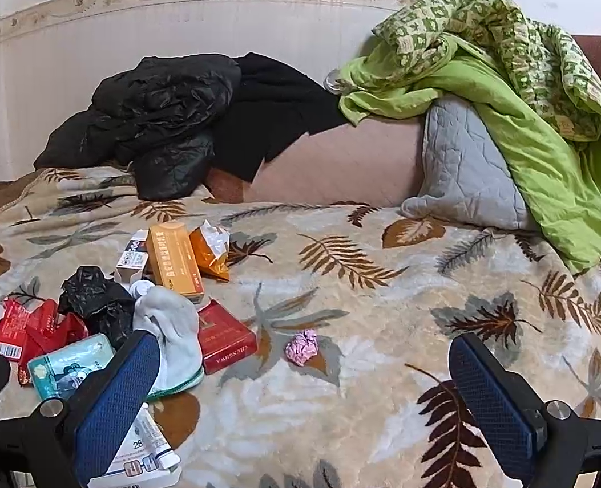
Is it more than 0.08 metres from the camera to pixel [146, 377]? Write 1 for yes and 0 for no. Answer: 1
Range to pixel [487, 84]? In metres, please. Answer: ~0.634 metres
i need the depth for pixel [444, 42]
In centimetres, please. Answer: ~68.4 centimetres
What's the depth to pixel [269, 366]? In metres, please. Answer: ~0.305 metres
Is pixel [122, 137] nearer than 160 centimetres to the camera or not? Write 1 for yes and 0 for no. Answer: 1
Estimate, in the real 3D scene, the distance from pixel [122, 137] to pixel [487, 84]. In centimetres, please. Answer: ~79.9 centimetres
